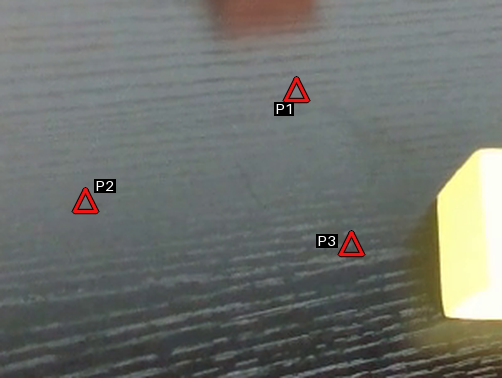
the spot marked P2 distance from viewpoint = 27.8cm
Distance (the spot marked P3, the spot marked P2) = 7.5cm
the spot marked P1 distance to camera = 30.1cm
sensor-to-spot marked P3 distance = 28.3cm
